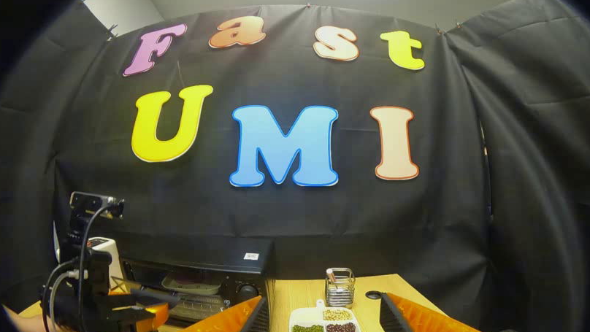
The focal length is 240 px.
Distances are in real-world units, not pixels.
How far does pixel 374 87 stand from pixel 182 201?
750mm

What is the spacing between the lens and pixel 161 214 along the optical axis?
0.674 m

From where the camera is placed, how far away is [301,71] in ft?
2.378

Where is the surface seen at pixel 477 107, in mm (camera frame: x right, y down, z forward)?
(684, -297, 679)

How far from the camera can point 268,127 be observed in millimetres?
689

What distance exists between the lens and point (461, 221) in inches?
25.01

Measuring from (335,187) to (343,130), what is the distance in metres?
0.201

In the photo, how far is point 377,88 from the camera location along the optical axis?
2.374ft

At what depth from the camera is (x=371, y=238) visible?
0.663 meters

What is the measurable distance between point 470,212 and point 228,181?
2.684ft

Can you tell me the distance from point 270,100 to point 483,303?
1135 mm

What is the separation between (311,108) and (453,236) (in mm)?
689

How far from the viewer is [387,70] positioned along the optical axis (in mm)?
741

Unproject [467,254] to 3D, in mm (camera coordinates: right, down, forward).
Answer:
(618, 336, 610)

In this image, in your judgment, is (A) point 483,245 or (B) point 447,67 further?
(B) point 447,67

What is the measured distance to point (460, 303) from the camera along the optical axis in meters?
0.558

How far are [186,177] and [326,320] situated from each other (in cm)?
60.5

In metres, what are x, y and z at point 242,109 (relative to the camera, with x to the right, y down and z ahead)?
(-0.163, -0.204, 0.699)

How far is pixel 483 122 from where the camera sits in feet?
2.152
